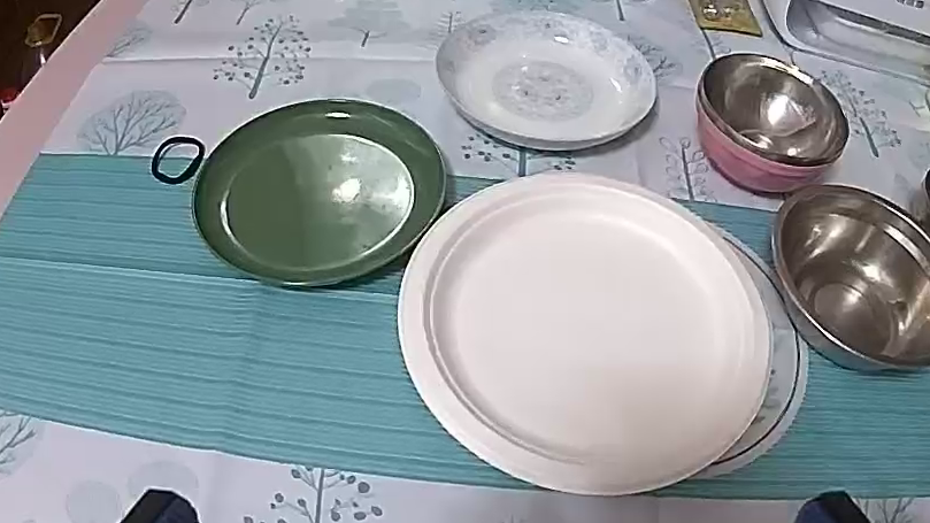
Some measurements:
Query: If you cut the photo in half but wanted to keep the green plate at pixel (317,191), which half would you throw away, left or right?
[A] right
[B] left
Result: [A] right
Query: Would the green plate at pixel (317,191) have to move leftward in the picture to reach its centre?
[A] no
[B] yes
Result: [A] no
